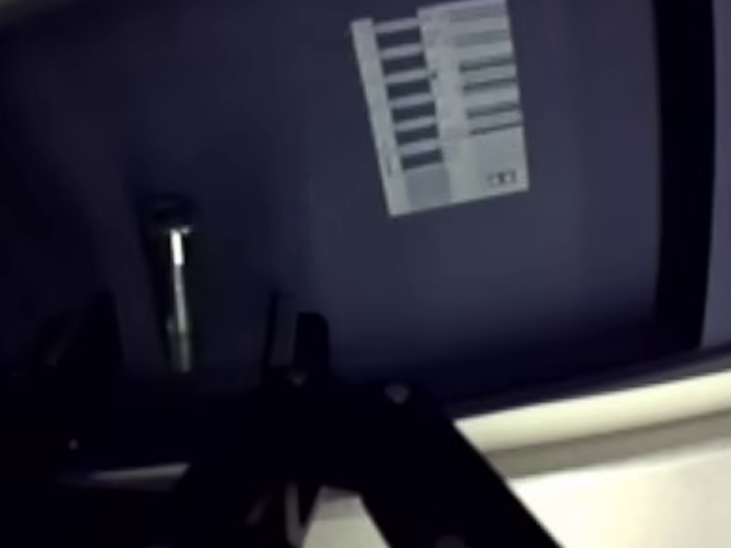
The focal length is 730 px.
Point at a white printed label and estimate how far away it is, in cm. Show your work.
Pixel: (431, 55)
Opposite edges: (371, 118), (518, 90)
Size in the image = √((518 - 371)² + (118 - 90)²) = 150 px
Physical size ≈ 3.5 cm
Distance = focal length · physical size / size in the image = 730 · 3.5 / 150 = 17.0 cm
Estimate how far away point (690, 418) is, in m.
0.231
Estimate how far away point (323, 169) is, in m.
0.174
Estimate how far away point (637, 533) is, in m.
0.246
